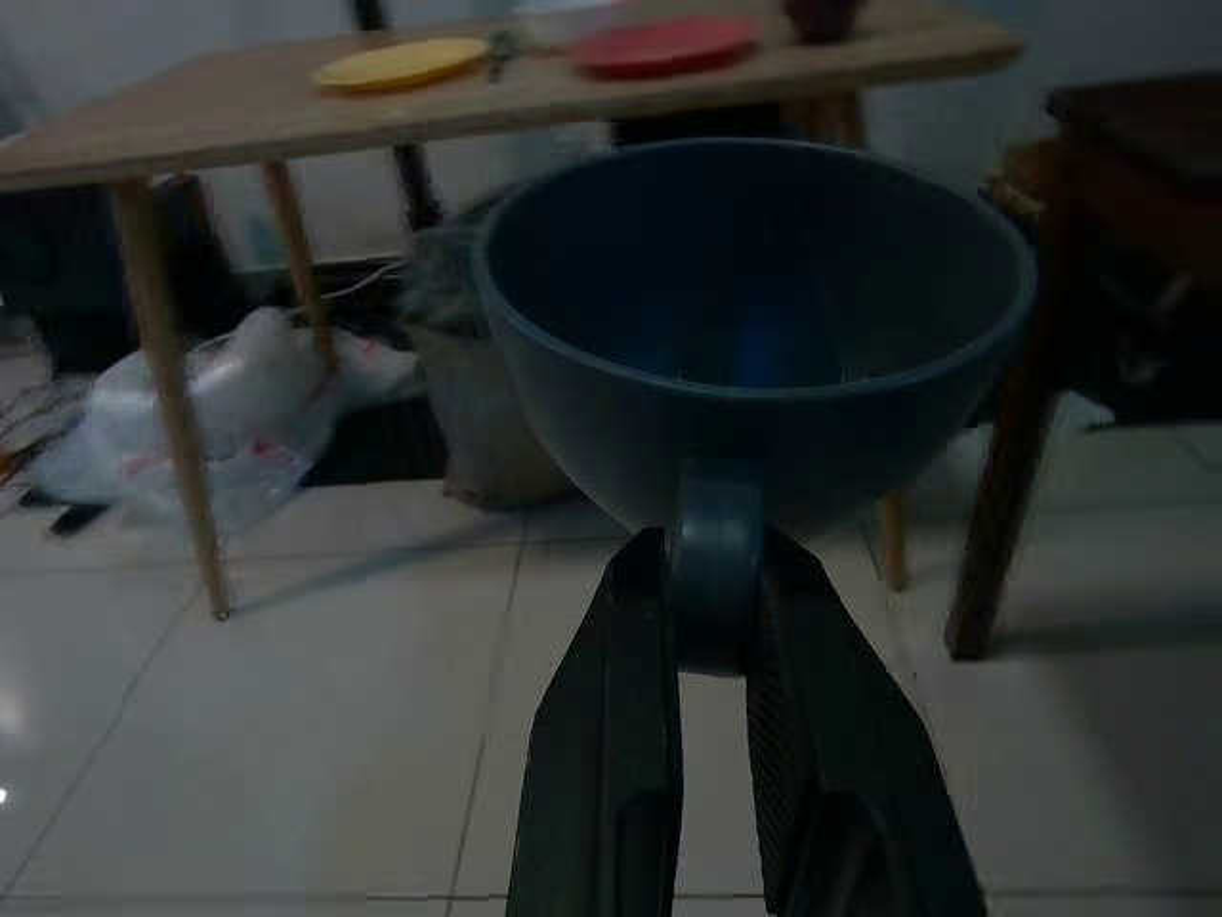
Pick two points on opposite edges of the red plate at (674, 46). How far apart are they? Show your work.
Real size ≈ 18.5 cm
Edge pixels: (576, 63), (755, 33)
Size in the image = √((755 − 576)² + (63 − 33)²) = 181 px
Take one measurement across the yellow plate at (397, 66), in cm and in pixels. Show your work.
Real size ≈ 20.2 cm
Edge pixels: (316, 80), (487, 52)
Size in the image = √((487 − 316)² + (80 − 52)²) = 173 px
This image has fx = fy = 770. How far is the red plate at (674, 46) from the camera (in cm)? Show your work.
Distance = focal length × real size / size in the image = 770 × 18.5 / 181 = 78.7 cm
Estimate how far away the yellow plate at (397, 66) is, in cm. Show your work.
Distance = focal length × real size / size in the image = 770 × 20.2 / 173 = 89.9 cm
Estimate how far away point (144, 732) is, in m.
1.035
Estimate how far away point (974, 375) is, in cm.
10.8
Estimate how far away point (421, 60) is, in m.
0.899
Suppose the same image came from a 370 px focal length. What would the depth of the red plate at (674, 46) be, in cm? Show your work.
Distance = focal length × real size / size in the image = 370 × 18.5 / 181 = 37.8 cm
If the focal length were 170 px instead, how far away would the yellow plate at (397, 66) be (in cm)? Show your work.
Distance = focal length × real size / size in the image = 170 × 20.2 / 173 = 19.8 cm
